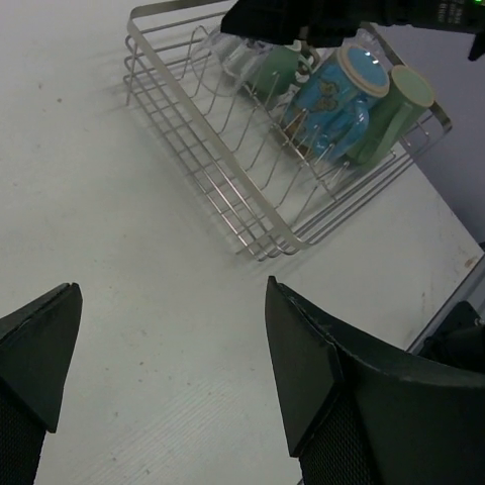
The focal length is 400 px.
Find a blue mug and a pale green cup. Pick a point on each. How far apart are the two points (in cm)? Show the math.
Blue mug: at (333, 101), depth ≈ 49.1 cm
Pale green cup: at (391, 111), depth ≈ 51.8 cm
Difference across the image ≈ 8.7 cm
Depth difference = 51.8 − 49.1 = 2.7 cm
Total distance = √(difference across the image² + depth difference²) = √(8.7² + 2.7²) = 9.1 cm
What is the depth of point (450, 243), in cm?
65.3
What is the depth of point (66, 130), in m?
0.45
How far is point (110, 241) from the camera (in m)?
0.42
